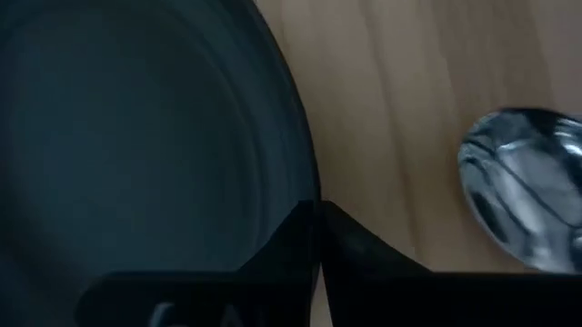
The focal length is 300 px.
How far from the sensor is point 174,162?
13.4 cm

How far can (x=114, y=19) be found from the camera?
0.135 meters

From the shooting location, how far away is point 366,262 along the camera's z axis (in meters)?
0.063

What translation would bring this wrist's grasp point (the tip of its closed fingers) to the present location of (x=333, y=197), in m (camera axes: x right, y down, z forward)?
(0.006, -0.007, 0.006)

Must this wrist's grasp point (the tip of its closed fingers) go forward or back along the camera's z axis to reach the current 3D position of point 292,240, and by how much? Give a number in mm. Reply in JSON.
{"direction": "back", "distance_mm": 37}

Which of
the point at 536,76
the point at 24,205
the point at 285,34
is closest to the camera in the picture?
the point at 536,76

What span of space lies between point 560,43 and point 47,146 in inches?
8.57

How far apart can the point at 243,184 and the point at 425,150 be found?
74 millimetres

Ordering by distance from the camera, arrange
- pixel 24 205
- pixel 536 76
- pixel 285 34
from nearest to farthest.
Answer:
pixel 536 76 < pixel 285 34 < pixel 24 205

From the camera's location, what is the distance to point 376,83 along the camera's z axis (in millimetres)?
106

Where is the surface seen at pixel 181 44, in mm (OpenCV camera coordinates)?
(-49, -54, 129)

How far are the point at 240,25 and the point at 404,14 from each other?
6.3 centimetres

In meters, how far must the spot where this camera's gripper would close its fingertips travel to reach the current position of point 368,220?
0.018

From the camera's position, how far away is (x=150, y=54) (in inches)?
5.22

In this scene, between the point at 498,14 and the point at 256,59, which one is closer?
the point at 498,14

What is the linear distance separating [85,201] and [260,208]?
3.73 inches

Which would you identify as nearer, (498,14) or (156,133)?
(498,14)

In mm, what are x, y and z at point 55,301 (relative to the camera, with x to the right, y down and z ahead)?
(-132, 75, 161)

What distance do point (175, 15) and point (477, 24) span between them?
0.385ft

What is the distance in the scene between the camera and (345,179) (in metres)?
0.113

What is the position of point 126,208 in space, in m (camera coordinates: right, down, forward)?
(-0.081, 0.021, 0.143)

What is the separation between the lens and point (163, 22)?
12.9 centimetres

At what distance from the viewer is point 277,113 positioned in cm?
12.1

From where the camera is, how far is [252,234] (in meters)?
0.129

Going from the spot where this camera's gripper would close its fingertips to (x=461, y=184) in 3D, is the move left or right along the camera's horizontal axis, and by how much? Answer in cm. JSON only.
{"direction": "right", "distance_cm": 4.6}

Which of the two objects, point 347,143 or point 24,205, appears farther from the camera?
point 24,205

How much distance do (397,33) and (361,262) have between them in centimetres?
8.1
